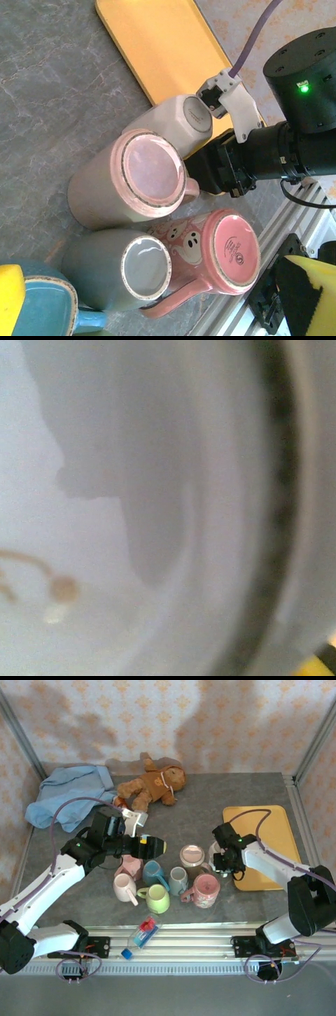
**Depth-wise, how much farther is the point at (x=87, y=154) than the pink ghost mug at pixel (x=226, y=245)?**
6.0 cm

**How much distance separates the camera from the point at (x=111, y=60)?**
41.6 cm

**At what distance from the camera does the point at (x=225, y=222) appear?**
28.6 cm

**How far from the camera would you say the point at (x=307, y=52) is?**
22.0 cm

**Range to the point at (x=273, y=79)?**
22.5 cm

**I'd like the distance from the camera to the point at (x=310, y=226).**
63.0 cm

